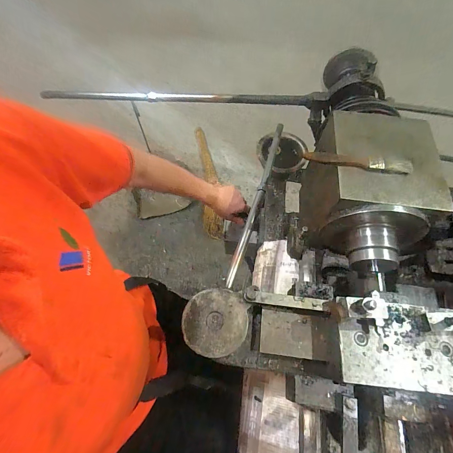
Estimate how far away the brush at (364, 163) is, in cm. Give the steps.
Edge pixels: (302, 157), (412, 168)
Physical size across the line of sight ≈ 16.0 cm
Size in the image = √((412 − 302)² + (168 − 157)²) = 111 px
Focal length ≈ 270 px
Distance from the camera = focal length × physical size / size in the image = 270 × 16.0 / 111 = 38.9 cm
